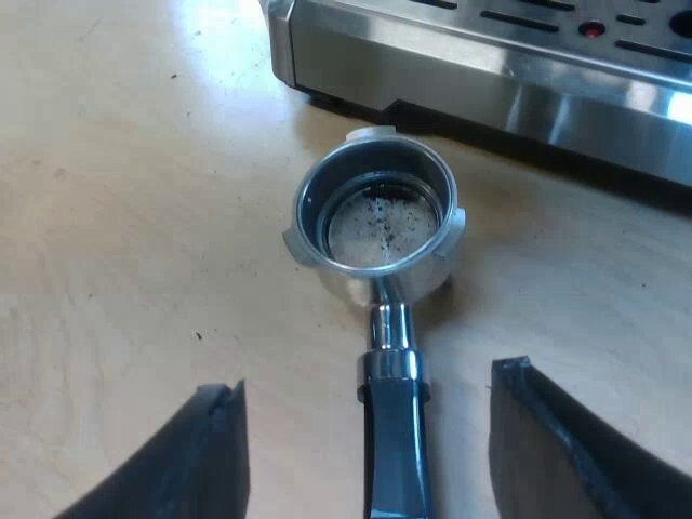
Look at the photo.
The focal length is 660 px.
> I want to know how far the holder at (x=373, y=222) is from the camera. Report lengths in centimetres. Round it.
25
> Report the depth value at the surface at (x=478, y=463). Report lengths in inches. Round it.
9
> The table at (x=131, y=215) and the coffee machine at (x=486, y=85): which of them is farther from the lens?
table
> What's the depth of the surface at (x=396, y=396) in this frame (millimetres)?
222
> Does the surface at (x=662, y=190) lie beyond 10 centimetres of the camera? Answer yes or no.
yes
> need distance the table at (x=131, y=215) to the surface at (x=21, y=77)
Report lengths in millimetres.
174
